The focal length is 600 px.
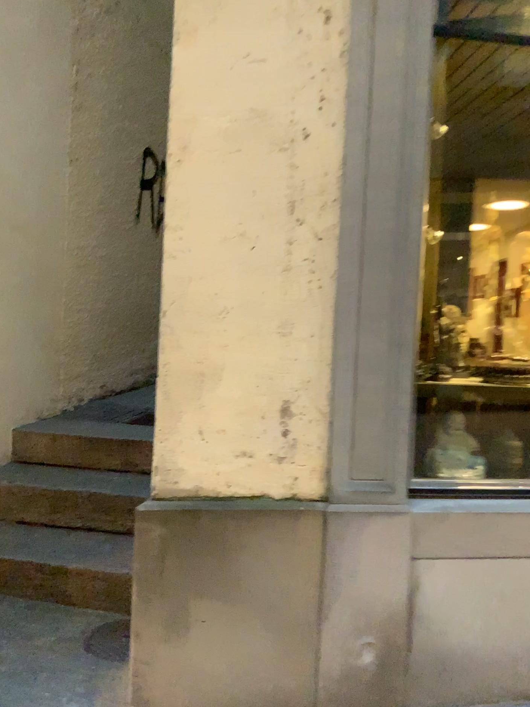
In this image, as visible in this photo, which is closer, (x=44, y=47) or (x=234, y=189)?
(x=234, y=189)

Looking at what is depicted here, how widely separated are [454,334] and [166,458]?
1.15 m

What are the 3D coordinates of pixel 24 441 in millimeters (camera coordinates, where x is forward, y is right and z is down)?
(3078, -1228, 450)

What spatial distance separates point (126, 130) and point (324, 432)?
2955mm

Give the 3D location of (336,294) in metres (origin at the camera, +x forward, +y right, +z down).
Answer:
(1.76, 0.21, -0.17)

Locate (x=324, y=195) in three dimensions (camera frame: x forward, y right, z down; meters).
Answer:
(1.75, 0.17, -0.46)

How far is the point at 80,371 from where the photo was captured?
3616mm

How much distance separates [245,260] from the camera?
5.69ft

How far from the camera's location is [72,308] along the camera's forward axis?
3.47m

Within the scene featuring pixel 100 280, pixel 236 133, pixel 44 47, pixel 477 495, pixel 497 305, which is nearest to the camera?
pixel 236 133

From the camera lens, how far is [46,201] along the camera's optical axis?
3.18m

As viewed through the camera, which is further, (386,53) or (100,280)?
(100,280)

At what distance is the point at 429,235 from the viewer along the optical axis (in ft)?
5.88

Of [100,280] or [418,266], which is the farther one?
[100,280]

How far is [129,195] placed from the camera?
4060 millimetres

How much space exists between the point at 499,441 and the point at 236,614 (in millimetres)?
1109

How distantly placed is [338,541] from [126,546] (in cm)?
116

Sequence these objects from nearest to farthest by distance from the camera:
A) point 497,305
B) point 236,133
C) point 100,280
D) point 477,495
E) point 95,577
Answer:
point 236,133 < point 477,495 < point 95,577 < point 497,305 < point 100,280

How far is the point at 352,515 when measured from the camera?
1768mm

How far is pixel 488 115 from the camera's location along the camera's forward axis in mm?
4033

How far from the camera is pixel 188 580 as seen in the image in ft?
5.63

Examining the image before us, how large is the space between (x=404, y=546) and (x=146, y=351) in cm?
301

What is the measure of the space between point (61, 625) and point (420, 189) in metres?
1.98
